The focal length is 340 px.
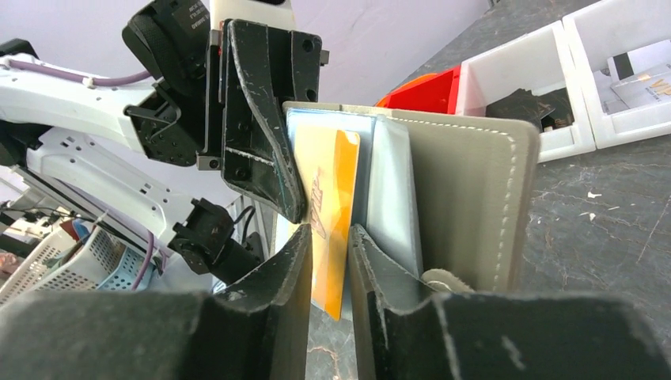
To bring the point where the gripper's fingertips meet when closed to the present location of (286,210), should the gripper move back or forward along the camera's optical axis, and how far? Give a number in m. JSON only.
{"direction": "forward", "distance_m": 0.025}

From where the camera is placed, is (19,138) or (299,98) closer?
(299,98)

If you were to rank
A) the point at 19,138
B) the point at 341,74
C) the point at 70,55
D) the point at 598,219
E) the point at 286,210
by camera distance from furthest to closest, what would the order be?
the point at 341,74 > the point at 70,55 > the point at 19,138 > the point at 598,219 > the point at 286,210

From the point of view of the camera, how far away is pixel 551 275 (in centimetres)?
29.2

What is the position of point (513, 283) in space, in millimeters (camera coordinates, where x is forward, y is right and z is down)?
(111, 59, 30)

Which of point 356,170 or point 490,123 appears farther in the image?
point 356,170

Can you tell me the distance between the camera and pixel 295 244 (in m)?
0.115

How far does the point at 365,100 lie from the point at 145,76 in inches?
21.98

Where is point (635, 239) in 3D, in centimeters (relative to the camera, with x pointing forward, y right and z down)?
(27.3, 24.3, 3.9)

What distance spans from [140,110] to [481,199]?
1.036 ft

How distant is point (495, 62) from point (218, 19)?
0.383 metres

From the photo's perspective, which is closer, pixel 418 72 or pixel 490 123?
pixel 490 123

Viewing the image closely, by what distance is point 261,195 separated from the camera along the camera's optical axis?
202 millimetres

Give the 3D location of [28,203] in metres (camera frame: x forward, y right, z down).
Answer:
(0.664, -0.599, 0.025)

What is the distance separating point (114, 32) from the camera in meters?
0.617

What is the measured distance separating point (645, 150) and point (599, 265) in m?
0.133

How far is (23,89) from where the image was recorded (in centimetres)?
33.6

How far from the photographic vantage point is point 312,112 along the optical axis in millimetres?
168

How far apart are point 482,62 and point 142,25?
1.327 feet

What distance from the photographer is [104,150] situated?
0.446 metres

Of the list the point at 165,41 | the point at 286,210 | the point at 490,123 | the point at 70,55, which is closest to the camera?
the point at 490,123

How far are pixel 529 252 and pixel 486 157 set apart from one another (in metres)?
0.254

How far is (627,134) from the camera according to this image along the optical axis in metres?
0.306

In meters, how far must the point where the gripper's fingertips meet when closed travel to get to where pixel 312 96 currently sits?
0.102

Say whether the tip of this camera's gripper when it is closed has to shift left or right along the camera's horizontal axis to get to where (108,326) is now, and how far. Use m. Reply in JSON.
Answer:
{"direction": "left", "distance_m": 0.020}

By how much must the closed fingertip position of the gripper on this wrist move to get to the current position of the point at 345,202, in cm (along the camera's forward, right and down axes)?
(-0.7, 0.6, -1.2)

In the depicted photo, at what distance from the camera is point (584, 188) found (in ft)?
1.078
